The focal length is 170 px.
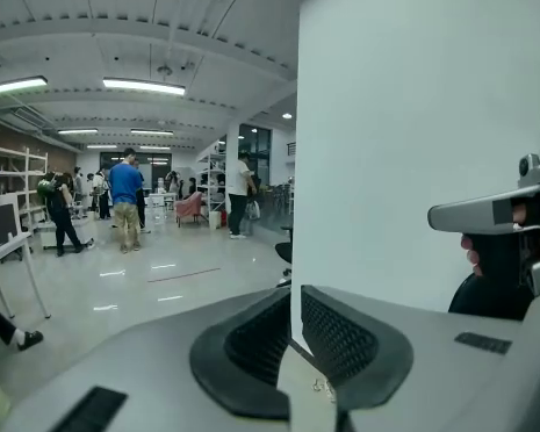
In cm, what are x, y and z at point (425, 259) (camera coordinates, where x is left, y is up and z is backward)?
(-50.0, -15.5, -43.7)

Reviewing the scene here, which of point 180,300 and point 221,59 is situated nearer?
point 180,300

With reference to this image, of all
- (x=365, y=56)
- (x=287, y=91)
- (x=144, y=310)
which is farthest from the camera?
(x=287, y=91)

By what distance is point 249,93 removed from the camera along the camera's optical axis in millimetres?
2974

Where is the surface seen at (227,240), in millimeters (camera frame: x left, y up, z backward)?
(838, -489, -3410)

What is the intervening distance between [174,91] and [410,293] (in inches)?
126.29

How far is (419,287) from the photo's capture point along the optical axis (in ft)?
1.482

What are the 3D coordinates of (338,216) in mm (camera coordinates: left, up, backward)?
(-297, -5, -723)

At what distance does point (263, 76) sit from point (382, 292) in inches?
125.68

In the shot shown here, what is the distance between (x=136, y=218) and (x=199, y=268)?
1.584 metres

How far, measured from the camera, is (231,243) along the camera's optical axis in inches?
129.49

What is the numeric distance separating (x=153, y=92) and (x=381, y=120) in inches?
160.25

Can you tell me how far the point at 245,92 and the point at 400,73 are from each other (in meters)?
3.298

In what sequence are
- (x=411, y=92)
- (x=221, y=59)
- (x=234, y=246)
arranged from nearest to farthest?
1. (x=411, y=92)
2. (x=221, y=59)
3. (x=234, y=246)

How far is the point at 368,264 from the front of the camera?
621 millimetres

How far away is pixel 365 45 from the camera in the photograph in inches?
18.82

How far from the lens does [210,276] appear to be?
207.8cm

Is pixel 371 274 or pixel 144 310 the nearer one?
pixel 371 274

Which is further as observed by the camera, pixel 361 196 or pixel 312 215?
pixel 312 215

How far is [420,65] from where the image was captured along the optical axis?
33.9 cm

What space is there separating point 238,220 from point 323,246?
3.108 meters

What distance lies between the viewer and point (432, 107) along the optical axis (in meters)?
0.355

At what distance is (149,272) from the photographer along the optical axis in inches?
80.73
